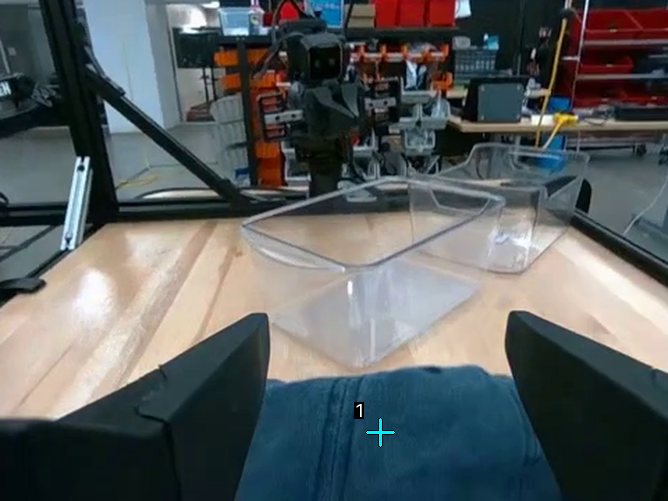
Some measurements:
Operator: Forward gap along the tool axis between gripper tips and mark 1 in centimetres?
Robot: 5.5 cm.
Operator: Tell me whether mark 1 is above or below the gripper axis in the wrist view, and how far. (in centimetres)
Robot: Down by 8.1 cm.
